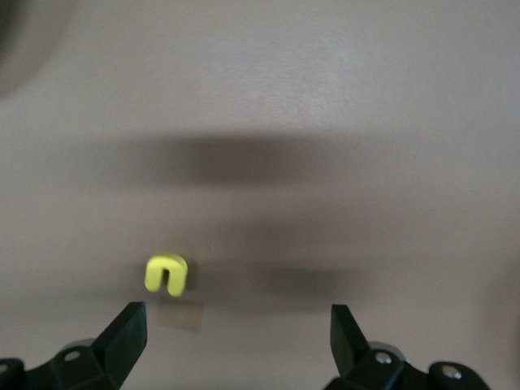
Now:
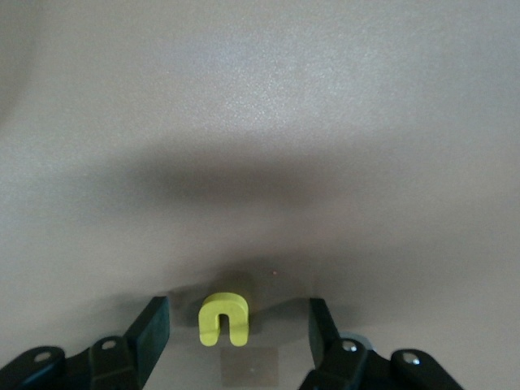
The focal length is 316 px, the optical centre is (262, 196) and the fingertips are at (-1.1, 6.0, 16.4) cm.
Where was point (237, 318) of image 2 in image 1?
[177, 274]
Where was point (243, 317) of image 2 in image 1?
[181, 275]
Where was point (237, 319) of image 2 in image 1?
[176, 276]
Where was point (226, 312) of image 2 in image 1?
[169, 268]
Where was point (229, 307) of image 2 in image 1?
[172, 265]
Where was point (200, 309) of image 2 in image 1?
[148, 261]
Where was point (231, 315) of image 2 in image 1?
[172, 272]
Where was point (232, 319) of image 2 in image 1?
[172, 275]
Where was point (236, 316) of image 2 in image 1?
[176, 273]
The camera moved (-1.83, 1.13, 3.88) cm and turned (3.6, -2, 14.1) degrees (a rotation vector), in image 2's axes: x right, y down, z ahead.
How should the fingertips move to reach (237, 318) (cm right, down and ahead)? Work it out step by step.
Match in image 1: (177, 274)
Lens distortion: small
Without the rotation = (177, 274) rotated by (-3.6, 2, -14.1) degrees = (211, 312)
Parallax in x = 211 - 237 = -26 px
Pixels from centre = 211 - 262 = -51 px
Depth = (focal length * move right - pixels from centre * move ahead) / parallax = (316 * (-1.83) - (-51) * 3.88) / (-26) = (-578.28 - (-197.88)) / (-26) = -380.4 / (-26) = 14.6 cm
Right of the camera = (x - centre x) * depth / focal length = (237 - 262) * 14.6 / 316 = -1.2 cm
Down from the camera = (y - centre y) * depth / focal length = (318 - 196) * 14.6 / 316 = 5.6 cm
From the fingertips = (right, down, depth) - fingertips = (-1.2, 5.6, 14.6) - (-1.1, 6.0, 16.4) = (-0.1, -0.4, -1.8) cm
Would the fingertips close on that exact spot? yes
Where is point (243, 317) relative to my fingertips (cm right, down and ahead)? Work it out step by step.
Match in image 1: (181, 275)
Lens distortion: small
Without the rotation = (181, 275) rotated by (-3.6, 2, -14.1) degrees = (215, 312)
Parallax in x = 215 - 243 = -28 px
Pixels from centre = 215 - 262 = -47 px
Depth = (focal length * move right - pixels from centre * move ahead) / parallax = (316 * (-1.83) - (-47) * 3.88) / (-28) = (-578.28 - (-182.36)) / (-28) = -395.92 / (-28) = 14.1 cm
Right of the camera = (x - centre x) * depth / focal length = (243 - 262) * 14.1 / 316 = -0.8 cm
Down from the camera = (y - centre y) * depth / focal length = (317 - 196) * 14.1 / 316 = 5.4 cm
From the fingertips = (right, down, depth) - fingertips = (-0.8, 5.4, 14.1) - (-1.1, 6.0, 16.4) = (0.3, -0.6, -2.3) cm
Would the fingertips close on that exact spot? yes
